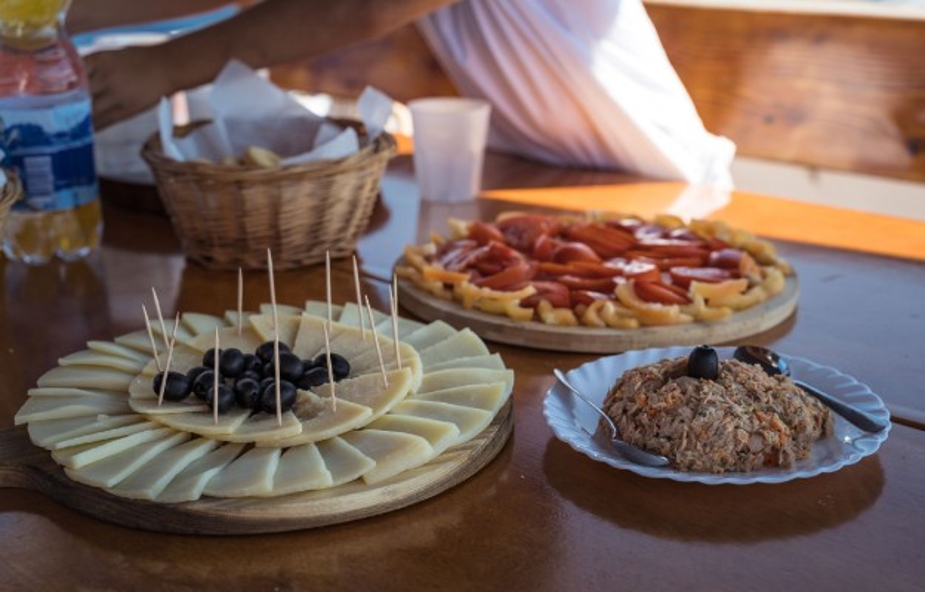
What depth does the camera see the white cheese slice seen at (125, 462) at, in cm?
107.6 centimeters
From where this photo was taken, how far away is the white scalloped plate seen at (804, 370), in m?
1.216 meters
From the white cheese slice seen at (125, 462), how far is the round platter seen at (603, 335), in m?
0.394 meters
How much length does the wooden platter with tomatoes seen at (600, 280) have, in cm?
32.0 centimeters
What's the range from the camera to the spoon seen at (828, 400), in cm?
116.6 centimeters
